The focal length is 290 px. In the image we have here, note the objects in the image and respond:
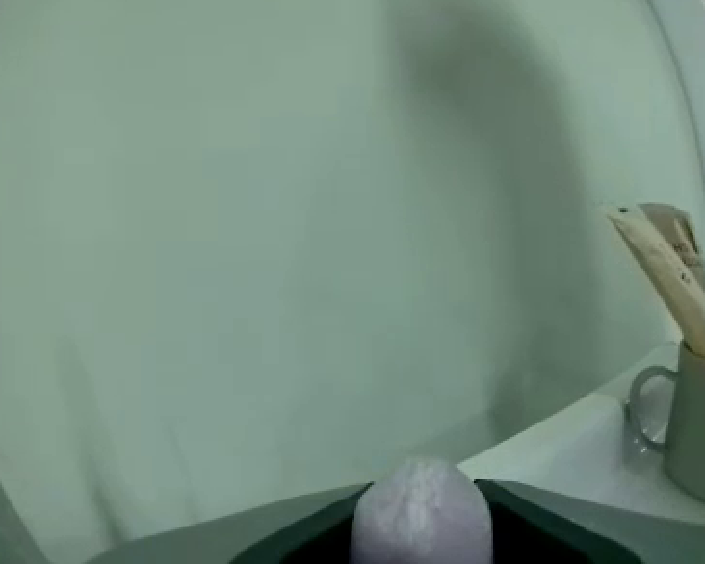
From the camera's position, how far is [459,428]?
0.901 ft

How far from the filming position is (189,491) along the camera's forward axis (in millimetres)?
234

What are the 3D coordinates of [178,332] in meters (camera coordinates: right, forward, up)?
(-0.154, 0.248, -0.039)

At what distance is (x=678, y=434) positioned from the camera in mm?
88

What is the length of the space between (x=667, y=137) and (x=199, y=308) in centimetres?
90.8

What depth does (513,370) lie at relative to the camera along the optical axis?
0.291 metres

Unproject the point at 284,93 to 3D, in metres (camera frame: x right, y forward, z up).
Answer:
(-0.073, 0.276, 0.184)

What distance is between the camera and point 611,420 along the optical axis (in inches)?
4.78

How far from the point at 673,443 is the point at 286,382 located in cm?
30.8

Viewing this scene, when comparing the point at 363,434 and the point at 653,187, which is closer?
the point at 363,434

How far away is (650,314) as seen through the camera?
348 millimetres

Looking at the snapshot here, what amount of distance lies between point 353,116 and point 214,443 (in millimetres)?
336

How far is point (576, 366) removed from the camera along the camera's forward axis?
0.305m

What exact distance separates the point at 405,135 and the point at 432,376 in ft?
0.827

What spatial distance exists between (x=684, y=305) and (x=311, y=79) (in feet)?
1.179

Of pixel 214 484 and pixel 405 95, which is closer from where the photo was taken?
pixel 214 484

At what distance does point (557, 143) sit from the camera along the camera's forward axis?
32.9 centimetres

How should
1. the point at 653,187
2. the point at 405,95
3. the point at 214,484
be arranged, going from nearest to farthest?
the point at 214,484, the point at 405,95, the point at 653,187

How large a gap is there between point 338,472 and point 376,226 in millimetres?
245

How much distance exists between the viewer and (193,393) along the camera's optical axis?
24.5cm

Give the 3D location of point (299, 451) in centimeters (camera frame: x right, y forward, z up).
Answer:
(-5.7, 25.3, -15.7)

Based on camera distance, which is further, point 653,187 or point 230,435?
point 653,187

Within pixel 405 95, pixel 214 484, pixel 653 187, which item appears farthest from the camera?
pixel 653 187
